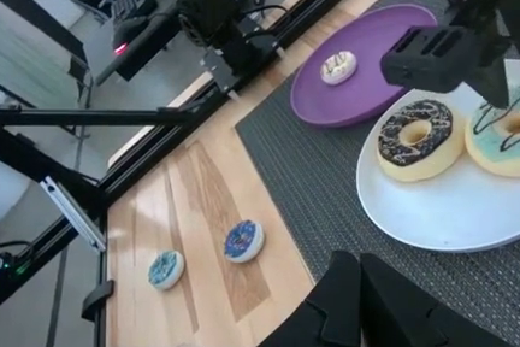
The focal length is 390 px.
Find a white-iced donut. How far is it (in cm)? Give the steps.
Position in the image: (338, 66)
Edges: (322, 79), (355, 57)
Span in pixels = √((355 − 322)² + (79 − 57)²) = 40 px
Real span ≈ 5.0 cm
Distance = focal length × real span ÷ span in pixels = 390 × 5.0 ÷ 40 = 48.8 cm
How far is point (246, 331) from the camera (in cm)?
37.4
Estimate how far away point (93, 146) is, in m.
3.208
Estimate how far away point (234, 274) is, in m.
0.426
